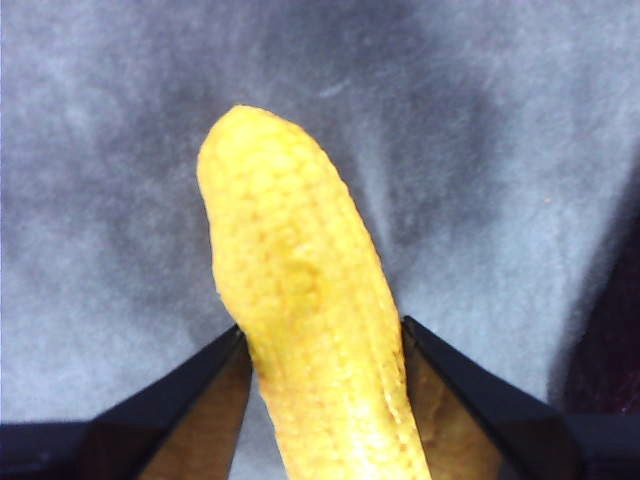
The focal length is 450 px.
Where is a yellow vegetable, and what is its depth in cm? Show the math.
Location: (301, 282)
Edges: (240, 327), (382, 273)
Size in pixels = sqrt((382 - 240)^2 + (327 - 273)^2) = 152 px
True size: about 4.1 cm
Depth = focal length * true size / size in pixels = 450 * 4.1 / 152 = 12.1 cm
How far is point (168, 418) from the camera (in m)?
0.09
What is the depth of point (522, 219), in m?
0.15
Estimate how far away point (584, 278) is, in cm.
15.9
